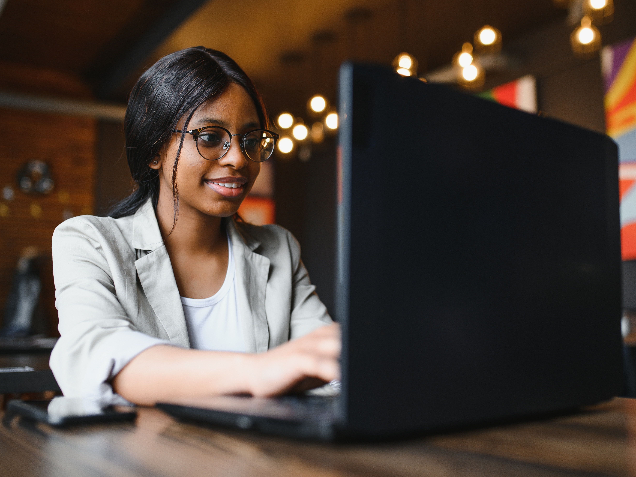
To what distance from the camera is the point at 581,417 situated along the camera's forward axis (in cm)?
60

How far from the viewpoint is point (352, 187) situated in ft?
1.41

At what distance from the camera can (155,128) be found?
112 cm

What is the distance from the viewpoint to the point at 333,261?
772 centimetres

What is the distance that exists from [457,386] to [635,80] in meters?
4.95

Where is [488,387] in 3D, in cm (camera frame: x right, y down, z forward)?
(15, 13, 52)

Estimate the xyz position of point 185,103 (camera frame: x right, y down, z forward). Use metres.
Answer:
(-0.24, -0.25, 1.07)

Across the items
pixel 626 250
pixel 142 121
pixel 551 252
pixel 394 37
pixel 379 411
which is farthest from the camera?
pixel 394 37

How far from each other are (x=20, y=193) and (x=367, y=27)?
15.4 feet

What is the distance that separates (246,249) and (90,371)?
22.5 inches

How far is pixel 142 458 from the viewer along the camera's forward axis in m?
0.42

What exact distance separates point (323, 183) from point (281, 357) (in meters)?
7.54

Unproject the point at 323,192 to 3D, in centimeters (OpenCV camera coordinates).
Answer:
(7, -64, 806)

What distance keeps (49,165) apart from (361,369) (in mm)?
7846

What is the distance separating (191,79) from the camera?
107 centimetres

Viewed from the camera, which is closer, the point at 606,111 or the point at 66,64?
the point at 606,111

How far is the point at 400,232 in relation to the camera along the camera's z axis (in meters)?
0.46

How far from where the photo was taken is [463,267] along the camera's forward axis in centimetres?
51

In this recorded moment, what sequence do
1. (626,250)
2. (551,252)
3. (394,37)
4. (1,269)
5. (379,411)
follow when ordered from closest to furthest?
1. (379,411)
2. (551,252)
3. (626,250)
4. (394,37)
5. (1,269)

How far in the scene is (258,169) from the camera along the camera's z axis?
1168mm

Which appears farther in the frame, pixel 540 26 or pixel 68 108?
pixel 68 108

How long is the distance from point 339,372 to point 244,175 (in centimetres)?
69

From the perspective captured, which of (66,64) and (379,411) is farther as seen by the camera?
(66,64)
